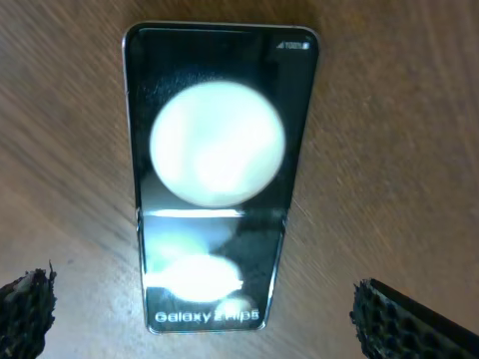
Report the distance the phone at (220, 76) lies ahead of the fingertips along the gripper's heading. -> Approx. 58 millimeters.
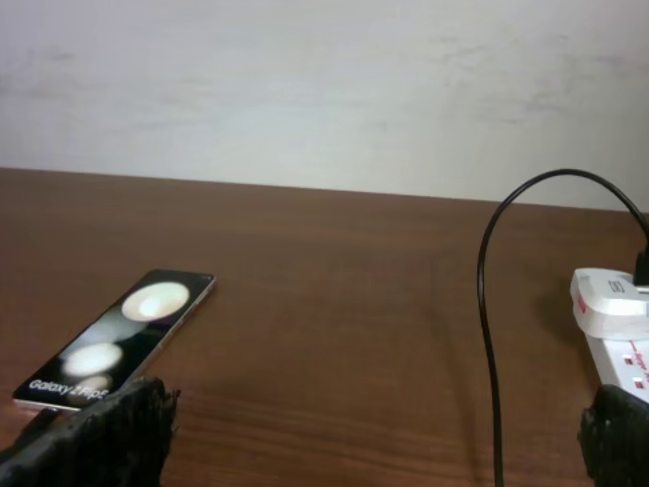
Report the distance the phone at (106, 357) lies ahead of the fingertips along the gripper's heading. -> Approx. 191 millimeters.
